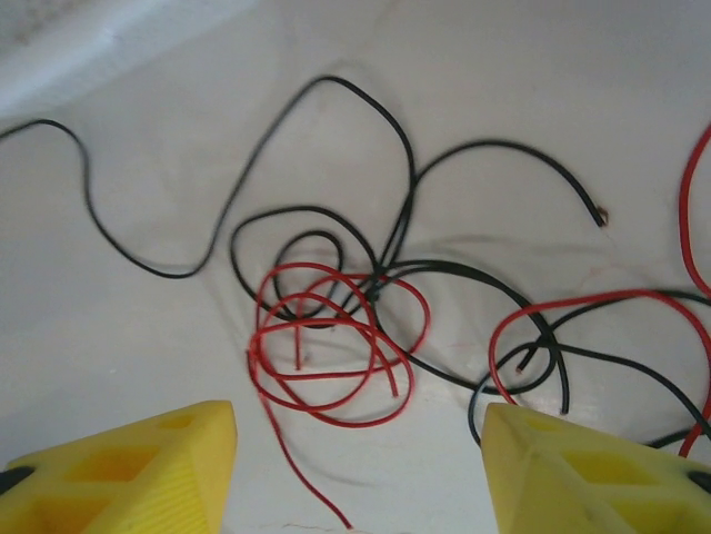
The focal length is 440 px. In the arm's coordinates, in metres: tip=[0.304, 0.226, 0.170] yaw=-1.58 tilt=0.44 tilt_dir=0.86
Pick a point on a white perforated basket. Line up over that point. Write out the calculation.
White perforated basket: at (62, 47)
Spot straight below the gripper: (454, 280)
Error right in the image ≈ -0.132 m
Error up in the image ≈ 0.101 m
Image right, in the arm's axes = (cos(yaw), sin(yaw)) = (cos(-1.58), sin(-1.58)) = (-0.009, -1.000)
Image up, in the arm's axes = (-sin(yaw), cos(yaw)) = (1.000, -0.009)
Move = error right × image right + error up × image up = -0.132 × (-0.009, -1.000) + 0.101 × (1.000, -0.009) = (0.102, 0.131) m
Goal = tip + move = (0.304, 0.226) + (0.102, 0.131) = (0.406, 0.357) m
Length of the move = √(0.102² + 0.131²) = 0.166 m
Lined up already (within 0.02 m)? 0.166 ≥ 0.02, so no
